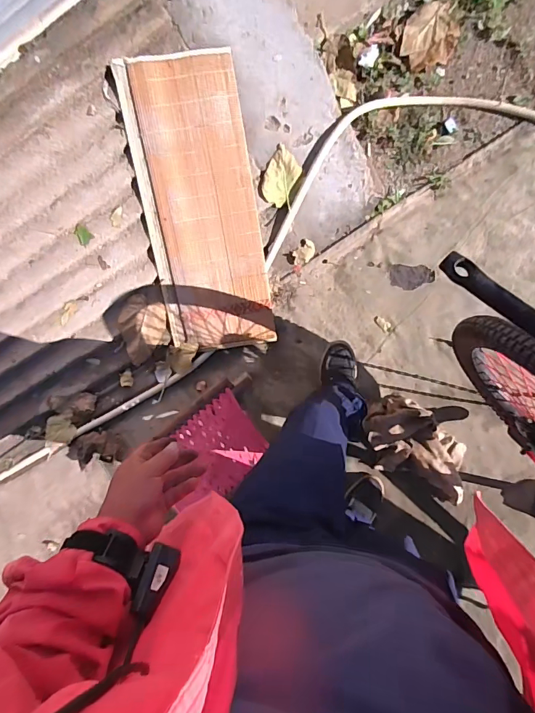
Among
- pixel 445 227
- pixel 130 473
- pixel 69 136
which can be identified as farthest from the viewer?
pixel 445 227

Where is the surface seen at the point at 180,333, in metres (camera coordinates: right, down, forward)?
(-0.270, -0.072, 1.263)

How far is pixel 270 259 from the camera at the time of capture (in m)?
1.21

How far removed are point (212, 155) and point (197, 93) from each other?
0.15 m

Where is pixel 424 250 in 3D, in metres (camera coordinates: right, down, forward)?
(0.459, -0.310, 1.190)

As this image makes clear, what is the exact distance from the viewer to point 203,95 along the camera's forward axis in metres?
1.06

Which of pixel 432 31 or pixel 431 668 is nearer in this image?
pixel 431 668

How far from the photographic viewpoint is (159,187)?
3.706ft

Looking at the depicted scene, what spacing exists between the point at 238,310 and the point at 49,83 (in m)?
0.75

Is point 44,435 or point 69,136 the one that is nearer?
point 69,136

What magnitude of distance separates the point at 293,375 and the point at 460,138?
0.85 meters

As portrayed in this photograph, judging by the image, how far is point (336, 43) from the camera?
1184 millimetres

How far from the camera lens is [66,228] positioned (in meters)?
1.15

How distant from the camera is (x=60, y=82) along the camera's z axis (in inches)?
40.70

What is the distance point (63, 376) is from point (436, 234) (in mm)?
1223

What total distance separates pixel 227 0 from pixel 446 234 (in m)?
0.83

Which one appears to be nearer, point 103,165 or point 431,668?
point 431,668

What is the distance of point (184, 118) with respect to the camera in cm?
108.0

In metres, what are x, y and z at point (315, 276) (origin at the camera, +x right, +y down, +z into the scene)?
(0.145, -0.243, 1.235)

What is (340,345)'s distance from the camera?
1.12m

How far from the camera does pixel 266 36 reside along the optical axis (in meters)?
1.04

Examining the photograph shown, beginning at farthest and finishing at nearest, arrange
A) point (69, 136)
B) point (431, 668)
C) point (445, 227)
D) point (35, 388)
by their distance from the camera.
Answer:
point (35, 388)
point (445, 227)
point (69, 136)
point (431, 668)

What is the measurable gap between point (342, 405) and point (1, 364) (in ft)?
3.49
